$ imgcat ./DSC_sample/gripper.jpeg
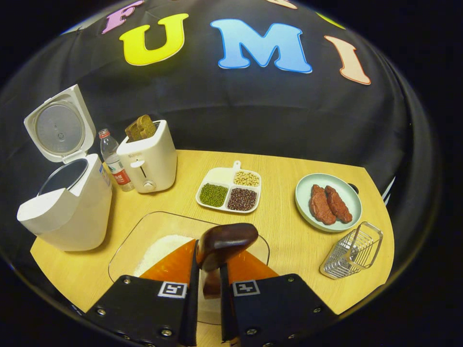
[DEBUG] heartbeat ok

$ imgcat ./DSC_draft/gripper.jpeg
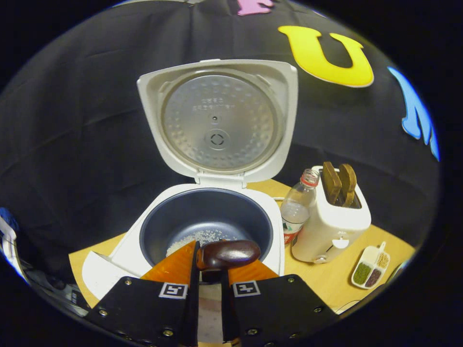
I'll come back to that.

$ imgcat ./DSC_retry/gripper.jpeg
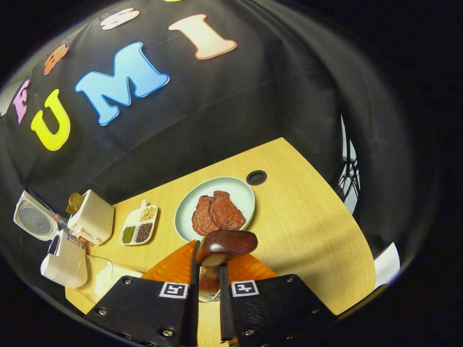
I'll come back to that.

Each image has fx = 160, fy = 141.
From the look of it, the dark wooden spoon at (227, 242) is 7.3 centimeters from the camera.
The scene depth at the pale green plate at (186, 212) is 37.0 centimeters.
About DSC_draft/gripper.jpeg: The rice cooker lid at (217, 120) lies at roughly 22.1 centimeters from the camera.
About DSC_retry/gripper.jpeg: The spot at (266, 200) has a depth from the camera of 32.7 centimeters.
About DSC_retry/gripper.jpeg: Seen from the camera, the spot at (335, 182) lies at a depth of 63.6 centimeters.
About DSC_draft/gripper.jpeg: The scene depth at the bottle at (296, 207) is 25.1 centimeters.
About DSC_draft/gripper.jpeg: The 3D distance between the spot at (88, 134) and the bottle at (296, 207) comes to 82.8 centimeters.
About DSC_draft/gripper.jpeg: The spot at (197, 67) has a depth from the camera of 16.4 centimeters.
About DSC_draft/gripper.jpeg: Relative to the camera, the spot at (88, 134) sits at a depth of 45.6 centimeters.
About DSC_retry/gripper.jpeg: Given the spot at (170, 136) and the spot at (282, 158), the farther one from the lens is the spot at (170, 136).
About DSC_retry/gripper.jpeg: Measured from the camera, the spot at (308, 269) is 17.9 centimeters away.
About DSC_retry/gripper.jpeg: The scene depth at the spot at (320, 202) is 26.8 centimeters.
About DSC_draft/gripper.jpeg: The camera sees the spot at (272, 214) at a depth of 22.7 centimeters.
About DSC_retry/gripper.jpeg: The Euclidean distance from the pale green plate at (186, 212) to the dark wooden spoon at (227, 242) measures 32.4 centimeters.
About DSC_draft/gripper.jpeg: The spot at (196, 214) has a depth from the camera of 28.1 centimeters.
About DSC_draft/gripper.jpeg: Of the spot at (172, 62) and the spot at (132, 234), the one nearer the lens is the spot at (132, 234).
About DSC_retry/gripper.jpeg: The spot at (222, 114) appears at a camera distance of 53.0 centimeters.
